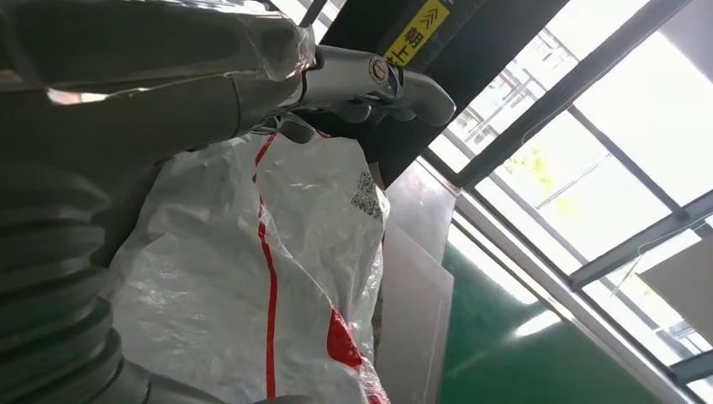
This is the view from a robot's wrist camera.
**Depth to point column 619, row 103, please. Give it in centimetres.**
164.8 cm

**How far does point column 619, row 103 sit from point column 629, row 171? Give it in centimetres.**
34.0 cm

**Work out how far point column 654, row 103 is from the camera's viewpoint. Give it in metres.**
1.618 m

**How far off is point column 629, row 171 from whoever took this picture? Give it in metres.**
1.746 m

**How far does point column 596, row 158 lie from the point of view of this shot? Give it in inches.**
69.6 in

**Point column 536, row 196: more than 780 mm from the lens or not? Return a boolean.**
true

